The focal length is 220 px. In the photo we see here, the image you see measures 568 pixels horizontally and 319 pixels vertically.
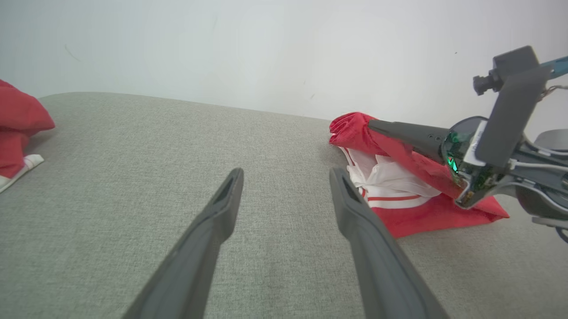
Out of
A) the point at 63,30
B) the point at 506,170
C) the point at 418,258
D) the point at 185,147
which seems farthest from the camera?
the point at 63,30

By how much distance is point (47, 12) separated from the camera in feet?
1.342

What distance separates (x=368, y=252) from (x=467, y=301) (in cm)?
19.5

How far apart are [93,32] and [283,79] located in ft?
1.399

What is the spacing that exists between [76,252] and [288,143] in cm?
24.4

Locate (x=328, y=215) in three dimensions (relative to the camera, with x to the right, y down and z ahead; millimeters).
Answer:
(45, 63, 218)

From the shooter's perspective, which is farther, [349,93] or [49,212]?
[349,93]

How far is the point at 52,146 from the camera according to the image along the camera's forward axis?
0.752 feet

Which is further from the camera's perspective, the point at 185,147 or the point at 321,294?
the point at 185,147

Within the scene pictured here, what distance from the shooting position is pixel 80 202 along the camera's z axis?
179 millimetres

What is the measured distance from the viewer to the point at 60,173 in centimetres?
20.0

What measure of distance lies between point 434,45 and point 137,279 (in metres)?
0.734

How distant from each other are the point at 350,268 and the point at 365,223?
0.429 ft

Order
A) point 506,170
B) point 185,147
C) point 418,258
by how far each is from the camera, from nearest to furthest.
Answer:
point 506,170
point 418,258
point 185,147

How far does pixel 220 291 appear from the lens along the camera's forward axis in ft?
0.484

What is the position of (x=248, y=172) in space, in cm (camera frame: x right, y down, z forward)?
(-3.9, 2.1, 24.7)

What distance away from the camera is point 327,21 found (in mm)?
494

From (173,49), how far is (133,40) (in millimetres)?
83

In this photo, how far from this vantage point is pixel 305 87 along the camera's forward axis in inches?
22.35

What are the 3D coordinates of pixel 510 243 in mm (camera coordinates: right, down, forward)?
(268, 107, 243)

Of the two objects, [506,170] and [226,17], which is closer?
[506,170]

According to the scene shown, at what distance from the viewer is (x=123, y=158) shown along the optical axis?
23.2cm

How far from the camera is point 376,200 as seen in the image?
8.96 inches
